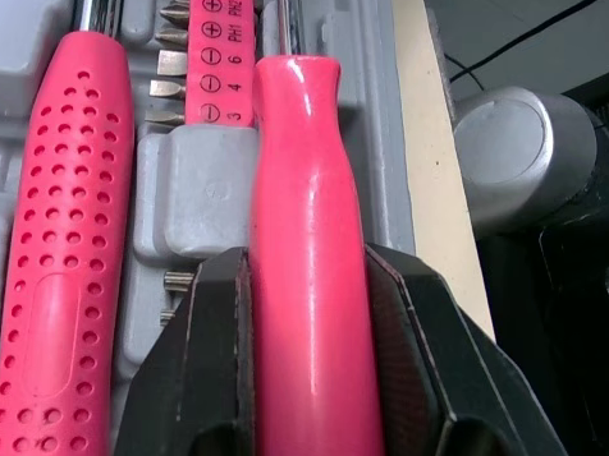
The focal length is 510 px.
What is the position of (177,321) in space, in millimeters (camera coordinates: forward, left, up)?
(69, 18, -13)

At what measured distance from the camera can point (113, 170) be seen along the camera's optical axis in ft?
0.34

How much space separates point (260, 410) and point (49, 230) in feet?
0.18

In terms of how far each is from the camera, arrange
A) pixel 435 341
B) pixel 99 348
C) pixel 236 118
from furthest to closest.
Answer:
pixel 236 118
pixel 99 348
pixel 435 341

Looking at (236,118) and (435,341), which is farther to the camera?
(236,118)

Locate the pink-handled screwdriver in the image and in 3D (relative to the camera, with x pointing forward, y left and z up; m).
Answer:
(303, 180), at (0.088, 0.000, 0.008)

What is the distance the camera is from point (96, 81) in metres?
0.11

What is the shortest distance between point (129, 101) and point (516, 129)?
0.903 feet

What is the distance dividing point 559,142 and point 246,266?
0.947 ft

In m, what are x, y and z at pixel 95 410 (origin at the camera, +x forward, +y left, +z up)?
(0.084, 0.037, -0.032)

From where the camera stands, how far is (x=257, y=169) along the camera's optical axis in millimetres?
96

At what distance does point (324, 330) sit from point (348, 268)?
11 millimetres

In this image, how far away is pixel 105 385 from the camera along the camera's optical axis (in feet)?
0.29

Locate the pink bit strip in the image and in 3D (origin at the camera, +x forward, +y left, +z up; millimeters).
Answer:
[220,46], at (121, 20, 43)

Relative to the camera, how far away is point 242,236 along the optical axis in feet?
0.32

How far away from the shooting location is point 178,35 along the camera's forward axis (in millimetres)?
127

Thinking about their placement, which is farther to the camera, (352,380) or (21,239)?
(21,239)

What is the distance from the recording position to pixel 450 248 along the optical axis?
0.439 ft

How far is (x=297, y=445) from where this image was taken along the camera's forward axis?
0.223 feet
